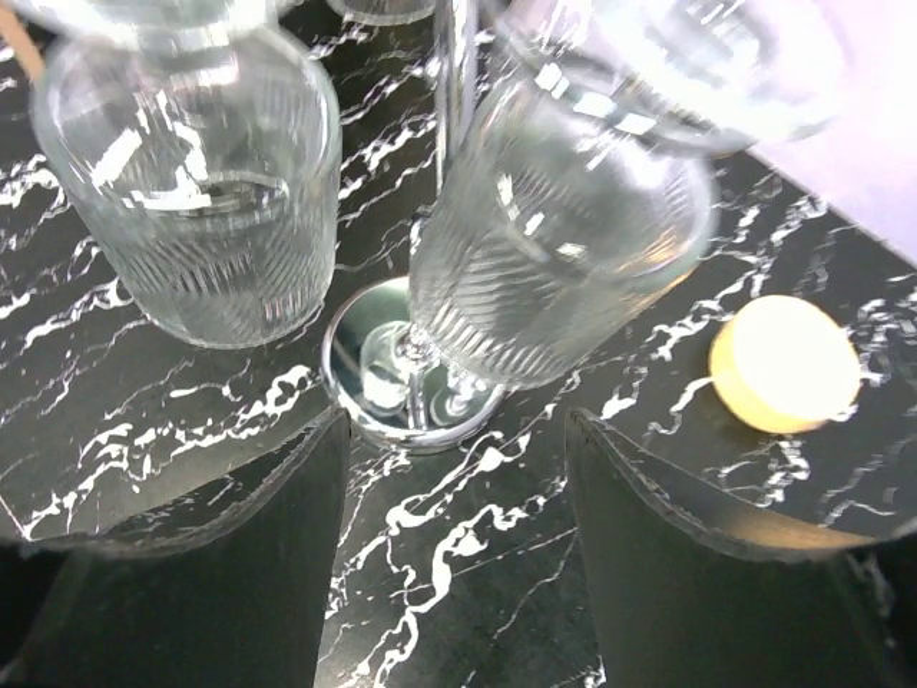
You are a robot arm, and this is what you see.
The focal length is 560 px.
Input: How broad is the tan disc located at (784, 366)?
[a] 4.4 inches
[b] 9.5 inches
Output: a
